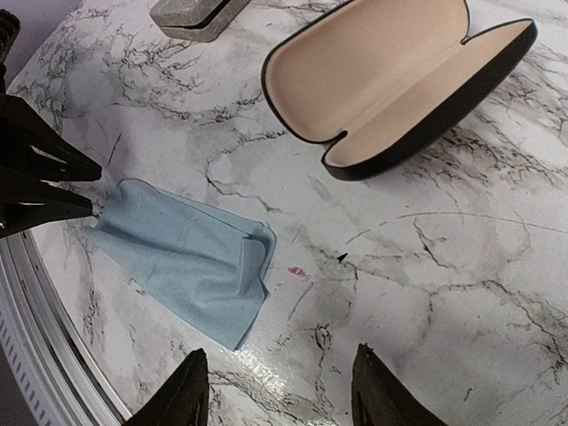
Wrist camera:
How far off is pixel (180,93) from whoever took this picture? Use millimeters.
217 mm
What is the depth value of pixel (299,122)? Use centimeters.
15.5 cm
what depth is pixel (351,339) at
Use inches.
5.5 in
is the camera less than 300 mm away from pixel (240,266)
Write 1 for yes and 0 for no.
1
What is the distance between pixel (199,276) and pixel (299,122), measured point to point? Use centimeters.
10.0 cm
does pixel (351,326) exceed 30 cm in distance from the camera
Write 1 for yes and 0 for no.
0
